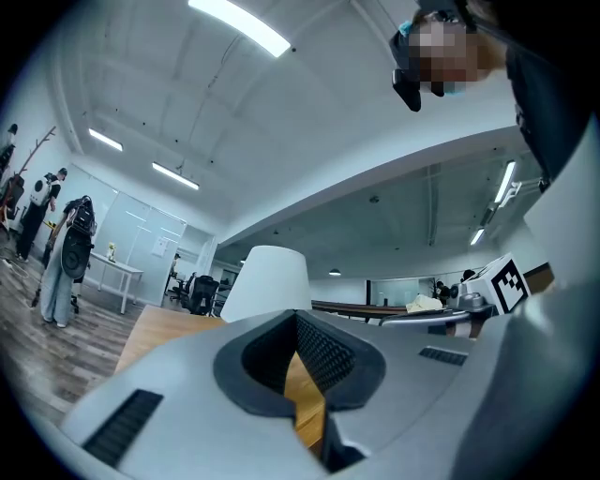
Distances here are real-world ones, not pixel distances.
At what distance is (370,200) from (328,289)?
423.1 cm

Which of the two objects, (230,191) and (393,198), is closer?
(393,198)

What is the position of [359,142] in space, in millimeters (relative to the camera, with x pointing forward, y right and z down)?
(1474, 750, -1212)

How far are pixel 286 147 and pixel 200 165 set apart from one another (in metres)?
2.386

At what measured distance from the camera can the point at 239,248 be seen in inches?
239.40

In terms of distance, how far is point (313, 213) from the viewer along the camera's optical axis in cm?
356.2

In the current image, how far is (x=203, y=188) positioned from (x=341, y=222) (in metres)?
4.264

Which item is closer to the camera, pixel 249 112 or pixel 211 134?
pixel 249 112

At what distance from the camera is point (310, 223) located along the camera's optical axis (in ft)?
13.124

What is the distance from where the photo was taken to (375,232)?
3.951 meters

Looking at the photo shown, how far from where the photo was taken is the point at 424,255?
4394mm

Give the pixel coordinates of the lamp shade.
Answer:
(266, 280)

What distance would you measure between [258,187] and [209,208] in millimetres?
1862

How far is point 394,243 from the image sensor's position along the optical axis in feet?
14.060

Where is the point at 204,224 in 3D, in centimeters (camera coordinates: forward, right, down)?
(389.6, -291.2, -46.4)

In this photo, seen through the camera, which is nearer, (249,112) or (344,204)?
(249,112)

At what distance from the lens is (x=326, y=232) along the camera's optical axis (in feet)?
14.074

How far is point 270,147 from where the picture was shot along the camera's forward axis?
2.562 meters
